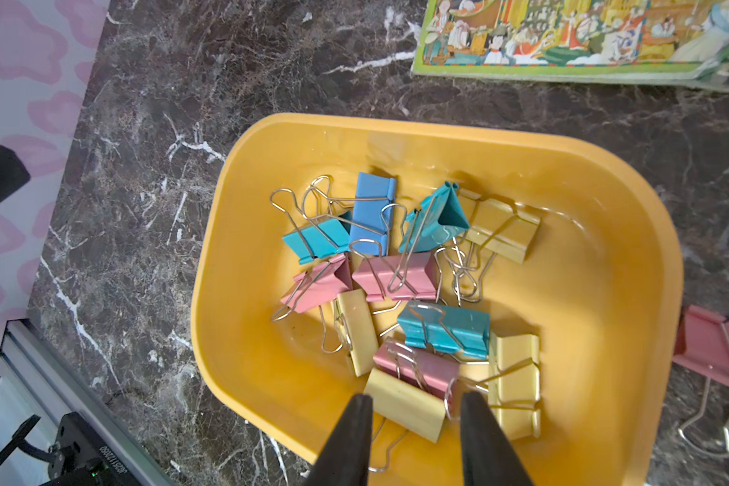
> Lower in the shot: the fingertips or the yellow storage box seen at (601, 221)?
the fingertips
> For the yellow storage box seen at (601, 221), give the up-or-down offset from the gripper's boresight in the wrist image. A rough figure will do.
2 cm up
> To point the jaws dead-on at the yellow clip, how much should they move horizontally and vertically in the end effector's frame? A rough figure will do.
1 cm to the left; 8 cm down
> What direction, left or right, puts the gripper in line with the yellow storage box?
right
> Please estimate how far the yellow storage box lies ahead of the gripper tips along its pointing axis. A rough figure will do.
~9 cm
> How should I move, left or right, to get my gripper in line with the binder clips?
left
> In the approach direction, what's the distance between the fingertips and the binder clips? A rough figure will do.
~11 cm
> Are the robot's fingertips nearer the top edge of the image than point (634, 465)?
yes
